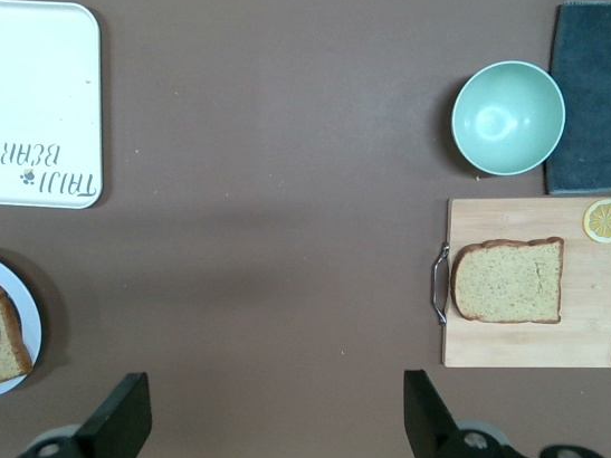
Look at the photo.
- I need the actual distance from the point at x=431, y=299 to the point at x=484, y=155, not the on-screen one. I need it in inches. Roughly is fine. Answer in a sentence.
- As the crow flies, the point at x=431, y=299 to the point at x=484, y=155 is 8 inches.
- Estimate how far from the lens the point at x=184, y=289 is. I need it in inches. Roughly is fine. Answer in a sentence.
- Relative to the camera, the point at x=184, y=289 sits at a depth of 24 inches.
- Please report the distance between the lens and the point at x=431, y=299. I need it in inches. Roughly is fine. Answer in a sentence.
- The point at x=431, y=299 lies at roughly 24 inches from the camera.
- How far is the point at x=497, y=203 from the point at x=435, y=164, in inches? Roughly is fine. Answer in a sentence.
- The estimated distance from the point at x=435, y=164 to the point at x=497, y=203 is 4 inches.
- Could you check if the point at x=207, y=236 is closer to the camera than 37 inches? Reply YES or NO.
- YES
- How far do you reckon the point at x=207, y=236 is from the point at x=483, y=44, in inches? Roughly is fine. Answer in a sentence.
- The straight-line distance between the point at x=207, y=236 and the point at x=483, y=44 is 17 inches.
